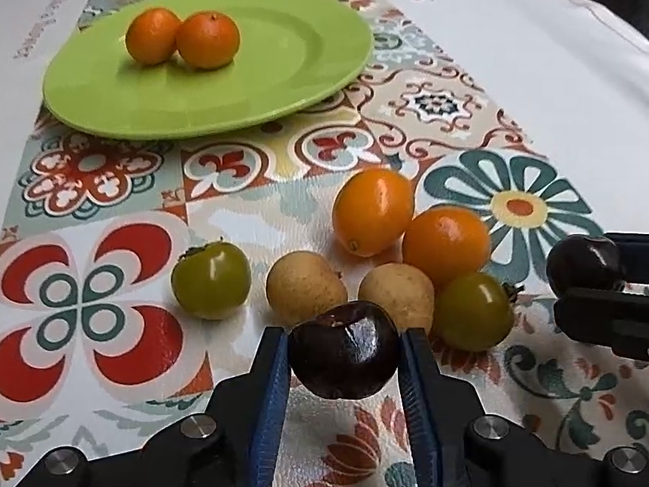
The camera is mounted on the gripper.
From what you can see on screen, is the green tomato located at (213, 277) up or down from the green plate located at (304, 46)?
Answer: Down
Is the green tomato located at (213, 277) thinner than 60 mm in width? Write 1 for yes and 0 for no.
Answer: 1
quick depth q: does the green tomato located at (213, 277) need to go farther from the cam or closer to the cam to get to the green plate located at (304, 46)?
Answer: Farther
